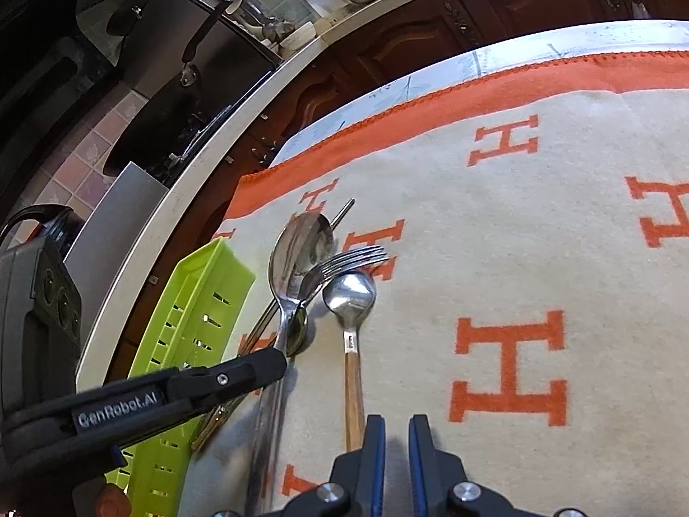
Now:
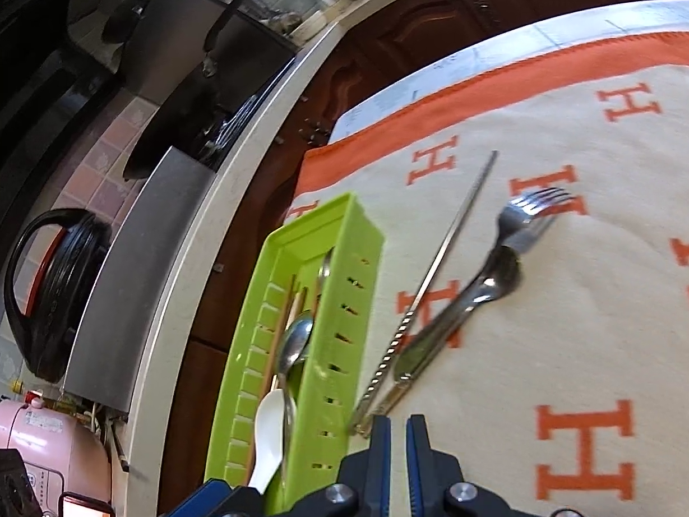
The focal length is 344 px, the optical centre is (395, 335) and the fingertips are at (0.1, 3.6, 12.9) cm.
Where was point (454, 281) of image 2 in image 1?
[274, 333]
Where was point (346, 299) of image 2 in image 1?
[201, 336]
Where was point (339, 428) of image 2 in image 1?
[182, 440]
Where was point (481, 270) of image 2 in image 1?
[285, 328]
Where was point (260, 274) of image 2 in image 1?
[166, 298]
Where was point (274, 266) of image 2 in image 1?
[180, 290]
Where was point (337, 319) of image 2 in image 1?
[187, 353]
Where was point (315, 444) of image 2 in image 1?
[158, 451]
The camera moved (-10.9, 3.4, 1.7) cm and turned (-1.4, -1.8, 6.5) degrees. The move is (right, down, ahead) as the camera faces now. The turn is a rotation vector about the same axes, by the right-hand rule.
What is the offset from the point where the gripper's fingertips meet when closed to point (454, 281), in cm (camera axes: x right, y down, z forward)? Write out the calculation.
Match in image 1: (274, 333)
Lens distortion: small
With the camera's turn undone = (274, 333) rotated by (1.4, 1.8, -6.5) degrees = (286, 338)
Disparity in x = 286 - 454 = -168 px
Pixels from centre = 286 - 395 = -109 px
Depth = (focal length * move right - pixels from centre * move ahead) / disparity = (344 * (-10.9) - (-109) * 1.7) / (-168) = (-3749.6 - (-185.3)) / (-168) = -3564.3 / (-168) = 21.2 cm
Right of the camera ~ 3.8 cm
Down from the camera ~ -3.3 cm
From the fingertips = (right, down, depth) - fingertips = (3.8, -3.3, 21.2) - (0.1, 3.6, 12.9) = (3.7, -6.9, 8.3) cm
Between the fingers? no
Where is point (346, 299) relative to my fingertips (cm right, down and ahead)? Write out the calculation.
Match in image 1: (201, 336)
Lens distortion: too large to triangulate
Depth by eye ~ 21.9 cm
Right of the camera = (x - centre x) * depth / focal length = (346 - 395) * 21.9 / 344 = -3.1 cm
Down from the camera = (y - centre y) * depth / focal length = (299 - 335) * 21.9 / 344 = -2.3 cm
From the fingertips = (right, down, depth) - fingertips = (-3.1, -2.3, 21.9) - (0.1, 3.6, 12.9) = (-3.2, -5.9, 9.0) cm
Between the fingers? no
